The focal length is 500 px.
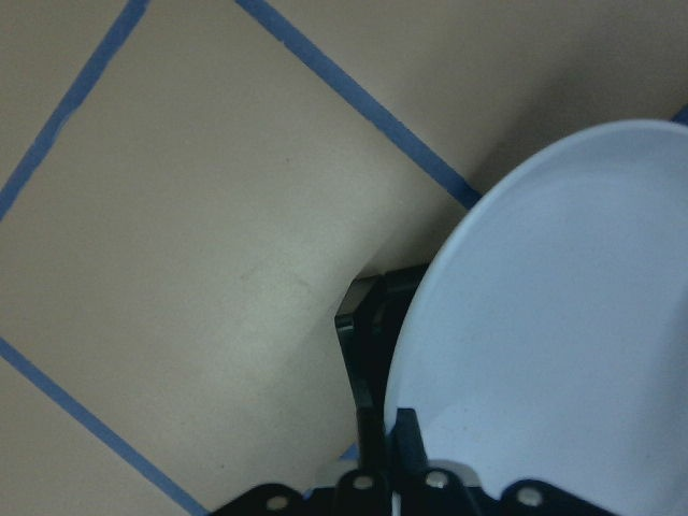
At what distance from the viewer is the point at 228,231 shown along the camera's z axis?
10.40 inches

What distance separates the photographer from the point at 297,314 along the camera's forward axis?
10.61 inches

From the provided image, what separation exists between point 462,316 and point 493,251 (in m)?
0.03

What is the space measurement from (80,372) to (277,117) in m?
0.19

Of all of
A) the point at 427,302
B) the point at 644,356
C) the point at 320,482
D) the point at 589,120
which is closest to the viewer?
the point at 320,482

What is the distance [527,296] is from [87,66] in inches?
9.34

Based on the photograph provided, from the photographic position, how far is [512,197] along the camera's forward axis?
0.18 m

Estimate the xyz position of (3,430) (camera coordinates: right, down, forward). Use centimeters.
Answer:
(-21.1, 10.5, 30.2)

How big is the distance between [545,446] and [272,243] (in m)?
0.16

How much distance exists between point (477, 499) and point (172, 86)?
229 millimetres

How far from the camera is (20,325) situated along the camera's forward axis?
0.29 meters

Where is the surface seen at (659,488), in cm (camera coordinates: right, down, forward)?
(12.9, 9.7, 21.0)

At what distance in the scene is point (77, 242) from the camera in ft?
0.90

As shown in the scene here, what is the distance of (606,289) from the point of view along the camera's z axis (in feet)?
0.65

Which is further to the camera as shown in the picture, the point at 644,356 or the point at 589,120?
the point at 589,120

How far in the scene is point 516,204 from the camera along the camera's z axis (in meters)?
0.18

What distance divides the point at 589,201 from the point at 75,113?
248 mm

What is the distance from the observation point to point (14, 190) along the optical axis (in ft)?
0.89

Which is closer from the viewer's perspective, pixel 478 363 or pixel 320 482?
pixel 320 482

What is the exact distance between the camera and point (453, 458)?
187 millimetres

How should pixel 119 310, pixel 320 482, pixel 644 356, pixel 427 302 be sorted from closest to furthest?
1. pixel 320 482
2. pixel 427 302
3. pixel 644 356
4. pixel 119 310

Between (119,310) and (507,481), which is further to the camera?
(119,310)

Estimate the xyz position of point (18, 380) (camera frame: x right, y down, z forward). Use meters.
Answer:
(-0.196, 0.072, 0.293)
